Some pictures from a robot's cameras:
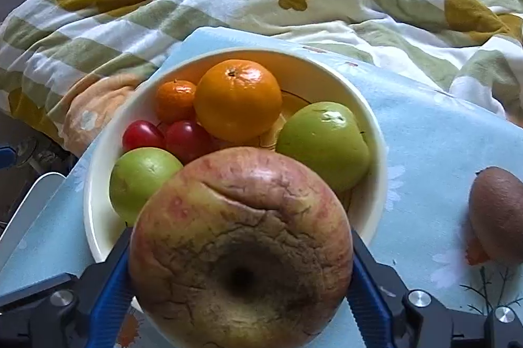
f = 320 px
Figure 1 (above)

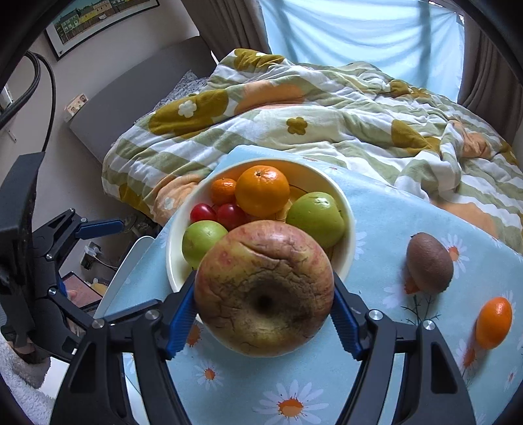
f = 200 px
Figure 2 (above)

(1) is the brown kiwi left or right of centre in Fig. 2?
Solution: right
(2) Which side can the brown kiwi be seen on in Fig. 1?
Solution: right
